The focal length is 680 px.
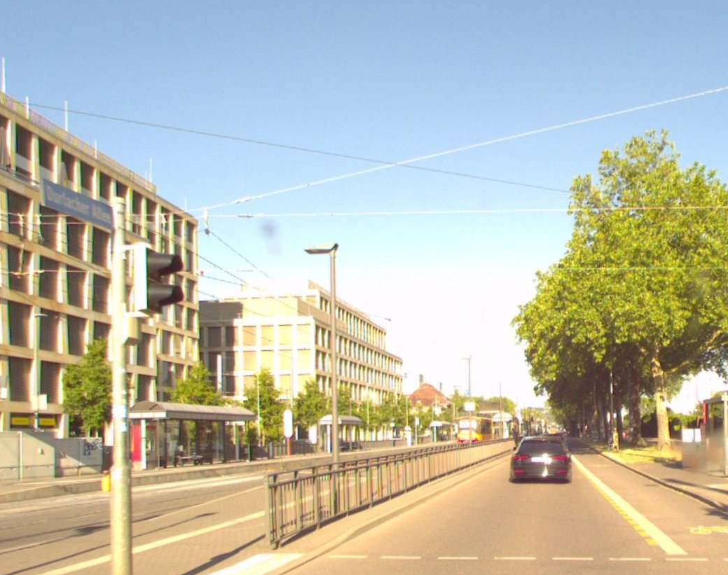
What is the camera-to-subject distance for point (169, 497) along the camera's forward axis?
19867 mm

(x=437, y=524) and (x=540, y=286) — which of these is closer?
(x=437, y=524)

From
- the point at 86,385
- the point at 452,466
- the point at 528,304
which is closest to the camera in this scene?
the point at 452,466

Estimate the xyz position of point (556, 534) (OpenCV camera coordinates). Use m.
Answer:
(2.80, 3.50, 9.22)

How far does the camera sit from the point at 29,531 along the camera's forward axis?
13.5m

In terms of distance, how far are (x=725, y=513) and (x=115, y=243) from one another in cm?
1048

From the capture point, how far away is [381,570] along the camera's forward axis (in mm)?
7251

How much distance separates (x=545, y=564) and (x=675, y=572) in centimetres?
145

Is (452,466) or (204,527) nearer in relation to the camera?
(204,527)

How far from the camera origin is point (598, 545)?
26.4ft

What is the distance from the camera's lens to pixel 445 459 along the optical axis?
20754mm

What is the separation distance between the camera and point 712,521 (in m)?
9.97

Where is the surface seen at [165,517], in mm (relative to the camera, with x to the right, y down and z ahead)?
(-3770, 4533, 14302)

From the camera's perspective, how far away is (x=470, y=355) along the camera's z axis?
28870 mm

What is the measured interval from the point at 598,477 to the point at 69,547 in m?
15.8

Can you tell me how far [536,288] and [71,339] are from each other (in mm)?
35723

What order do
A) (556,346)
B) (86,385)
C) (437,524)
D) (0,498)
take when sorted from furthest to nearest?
1. (86,385)
2. (556,346)
3. (0,498)
4. (437,524)

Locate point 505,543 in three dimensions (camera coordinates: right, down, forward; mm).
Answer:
(1890, 3356, 8623)

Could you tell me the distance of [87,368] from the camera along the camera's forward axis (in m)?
50.6

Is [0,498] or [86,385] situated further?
[86,385]

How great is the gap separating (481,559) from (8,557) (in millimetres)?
6327

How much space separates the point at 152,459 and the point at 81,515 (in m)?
16.9

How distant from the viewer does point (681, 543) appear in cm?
803
